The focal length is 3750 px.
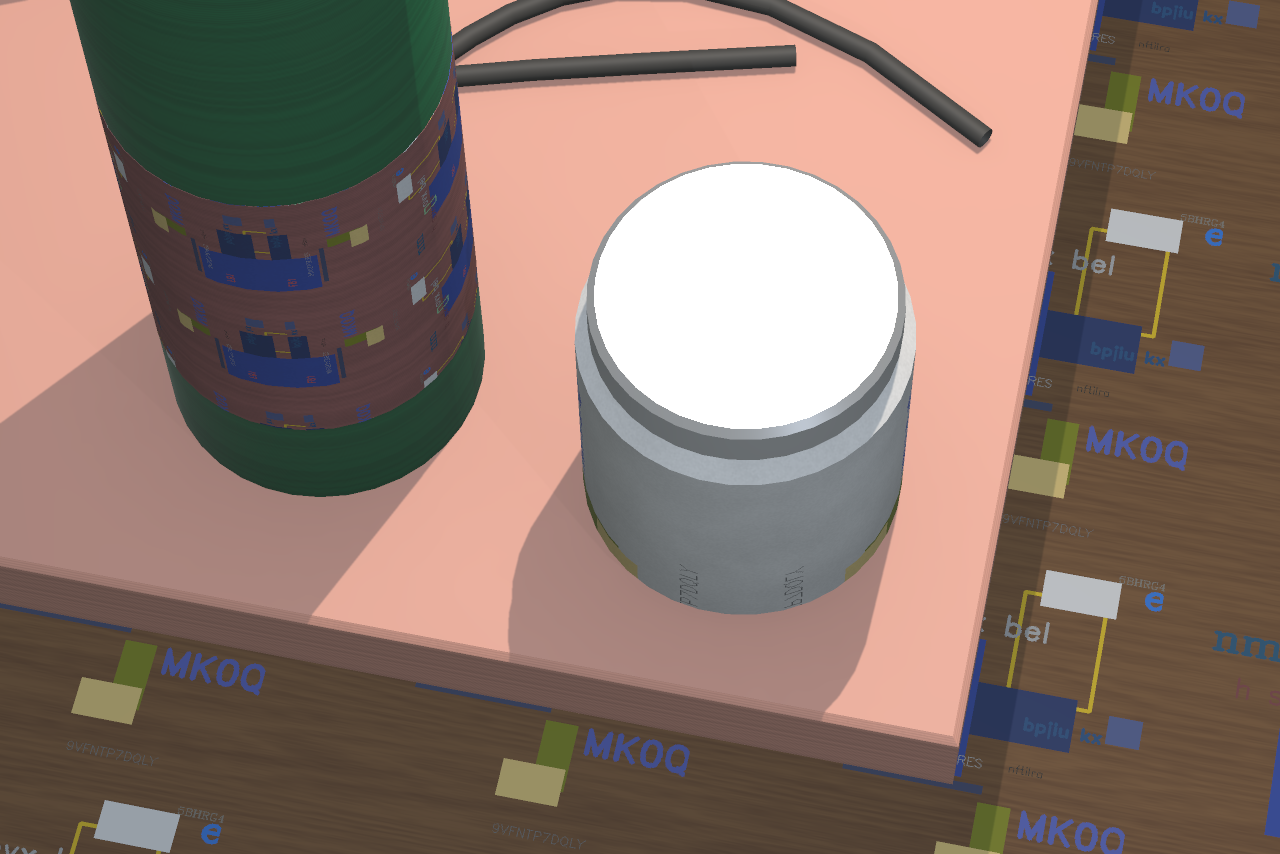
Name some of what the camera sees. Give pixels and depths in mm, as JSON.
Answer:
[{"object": "jar", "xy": [744, 387], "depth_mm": 926}]

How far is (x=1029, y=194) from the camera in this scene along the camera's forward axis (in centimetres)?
107.0

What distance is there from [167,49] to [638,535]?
0.702ft

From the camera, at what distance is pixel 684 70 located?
1088 millimetres

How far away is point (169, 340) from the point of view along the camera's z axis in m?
0.989

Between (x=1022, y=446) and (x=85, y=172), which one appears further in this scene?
(x=1022, y=446)

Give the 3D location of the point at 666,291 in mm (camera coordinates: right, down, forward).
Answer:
(7, -34, 939)

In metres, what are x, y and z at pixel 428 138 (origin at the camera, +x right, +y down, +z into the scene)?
(-0.051, -0.070, 0.907)

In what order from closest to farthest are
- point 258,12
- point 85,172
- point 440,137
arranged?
point 258,12
point 440,137
point 85,172

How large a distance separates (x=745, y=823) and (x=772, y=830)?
1.3cm

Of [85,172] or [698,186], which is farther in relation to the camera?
[85,172]

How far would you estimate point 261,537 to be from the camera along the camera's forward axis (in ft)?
3.359

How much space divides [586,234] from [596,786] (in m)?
0.701

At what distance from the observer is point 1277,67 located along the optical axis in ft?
6.257

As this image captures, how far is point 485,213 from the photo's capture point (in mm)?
1070

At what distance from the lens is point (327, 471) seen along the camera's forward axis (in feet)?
3.333

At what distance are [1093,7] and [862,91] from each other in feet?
0.245

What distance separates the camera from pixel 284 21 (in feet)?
2.707
